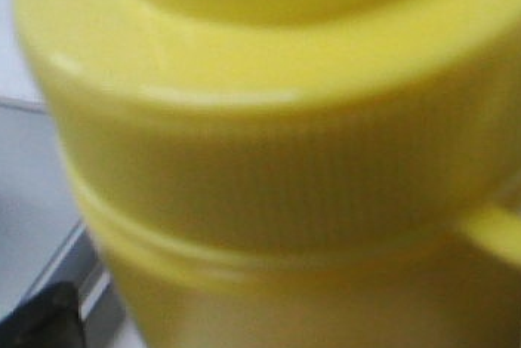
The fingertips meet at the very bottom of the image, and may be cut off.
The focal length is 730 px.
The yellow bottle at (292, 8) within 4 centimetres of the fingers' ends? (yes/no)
No
